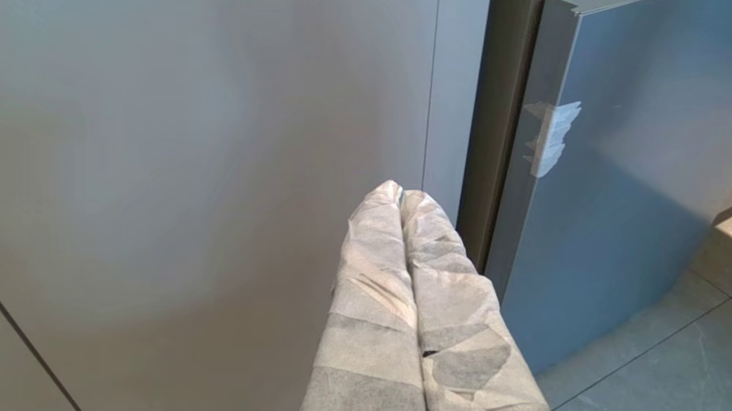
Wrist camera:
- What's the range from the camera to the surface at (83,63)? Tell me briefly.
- Roughly 349 millimetres from the viewpoint.
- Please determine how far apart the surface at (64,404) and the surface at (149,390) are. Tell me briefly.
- approx 89 millimetres
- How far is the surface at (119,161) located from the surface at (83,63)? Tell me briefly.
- ~80 millimetres
